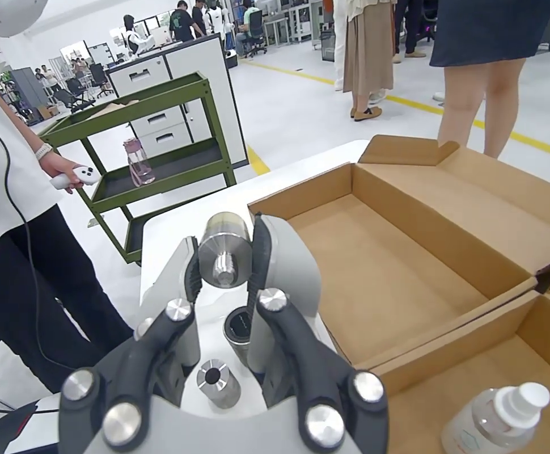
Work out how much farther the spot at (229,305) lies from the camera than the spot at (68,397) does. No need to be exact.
About 33 cm

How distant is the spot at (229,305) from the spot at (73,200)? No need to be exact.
About 271 cm

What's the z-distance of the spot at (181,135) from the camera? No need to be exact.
About 191 cm

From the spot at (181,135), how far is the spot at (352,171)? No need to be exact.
About 171 cm

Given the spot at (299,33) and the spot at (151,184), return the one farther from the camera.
The spot at (299,33)

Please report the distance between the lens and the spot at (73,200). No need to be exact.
About 233 cm

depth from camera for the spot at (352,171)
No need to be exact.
About 52 cm

